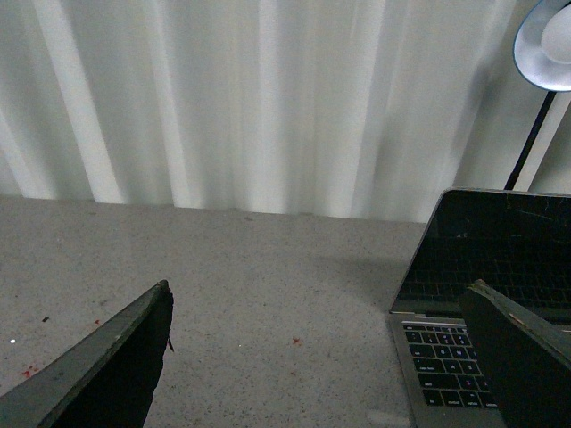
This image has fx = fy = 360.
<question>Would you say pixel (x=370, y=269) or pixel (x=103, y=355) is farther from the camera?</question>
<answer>Pixel (x=370, y=269).</answer>
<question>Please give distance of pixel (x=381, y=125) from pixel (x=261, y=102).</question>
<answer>19.4 cm.</answer>
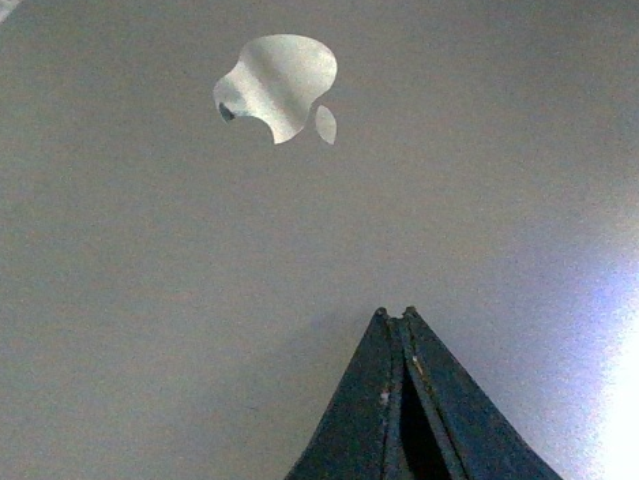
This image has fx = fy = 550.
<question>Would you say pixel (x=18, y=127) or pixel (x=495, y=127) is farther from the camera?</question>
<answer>Pixel (x=18, y=127).</answer>
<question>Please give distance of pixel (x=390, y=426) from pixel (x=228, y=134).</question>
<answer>9.2 cm.</answer>
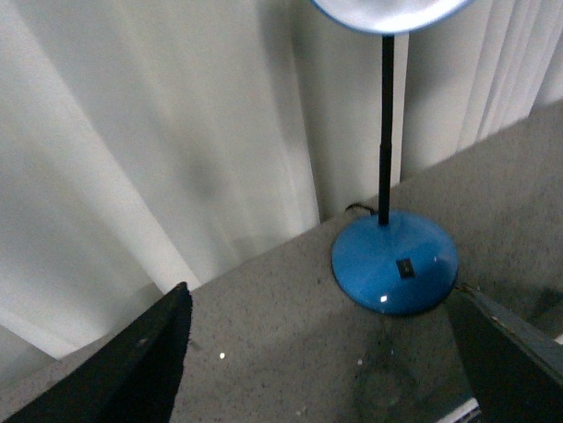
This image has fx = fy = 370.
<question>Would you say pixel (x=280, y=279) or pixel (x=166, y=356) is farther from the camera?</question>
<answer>Pixel (x=280, y=279).</answer>
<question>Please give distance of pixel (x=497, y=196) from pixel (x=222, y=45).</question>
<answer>37.9 cm.</answer>
